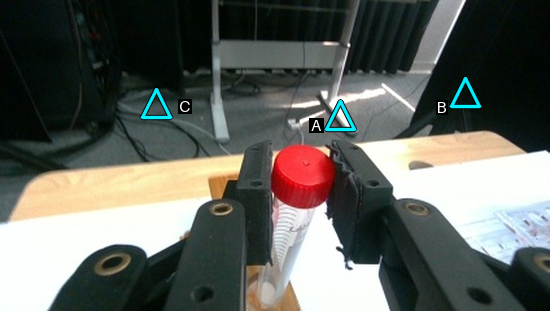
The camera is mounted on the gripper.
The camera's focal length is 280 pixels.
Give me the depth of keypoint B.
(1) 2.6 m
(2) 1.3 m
(2)
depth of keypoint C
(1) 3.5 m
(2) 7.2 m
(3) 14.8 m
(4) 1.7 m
(4)
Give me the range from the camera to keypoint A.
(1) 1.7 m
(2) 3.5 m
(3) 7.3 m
(1)
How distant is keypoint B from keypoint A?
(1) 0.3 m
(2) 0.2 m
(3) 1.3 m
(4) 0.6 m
(4)
